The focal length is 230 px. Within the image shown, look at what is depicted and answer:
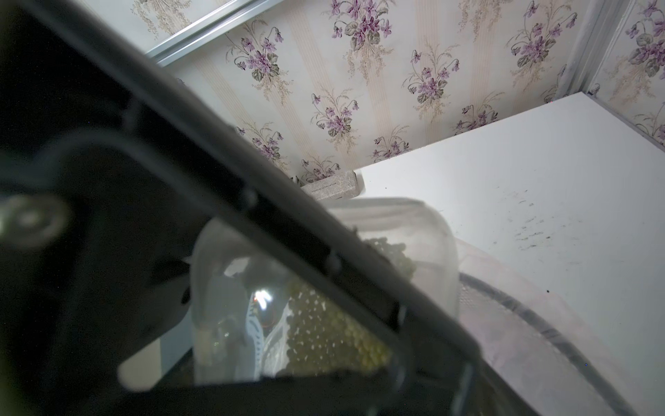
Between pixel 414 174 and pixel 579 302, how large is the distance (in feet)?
1.126

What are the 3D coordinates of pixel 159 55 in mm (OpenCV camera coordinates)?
(-334, -268, 444)

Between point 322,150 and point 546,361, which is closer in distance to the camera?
point 546,361

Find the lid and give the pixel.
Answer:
(406,223)

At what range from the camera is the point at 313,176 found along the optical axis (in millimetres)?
727

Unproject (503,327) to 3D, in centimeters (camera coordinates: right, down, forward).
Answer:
(10.9, 7.3, 15.0)

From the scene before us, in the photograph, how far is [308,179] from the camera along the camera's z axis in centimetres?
73.2

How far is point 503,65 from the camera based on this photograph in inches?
20.36

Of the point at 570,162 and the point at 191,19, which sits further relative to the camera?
the point at 570,162

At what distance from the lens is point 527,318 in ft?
0.449

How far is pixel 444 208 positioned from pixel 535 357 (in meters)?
0.372

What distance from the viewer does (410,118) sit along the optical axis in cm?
60.1

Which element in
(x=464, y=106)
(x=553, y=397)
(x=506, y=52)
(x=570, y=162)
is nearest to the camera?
(x=553, y=397)

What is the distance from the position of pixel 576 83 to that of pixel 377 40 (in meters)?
0.474

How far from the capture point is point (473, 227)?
44.3 cm

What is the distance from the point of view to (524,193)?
44.5cm

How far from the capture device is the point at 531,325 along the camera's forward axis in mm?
136

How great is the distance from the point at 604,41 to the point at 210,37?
76.9cm
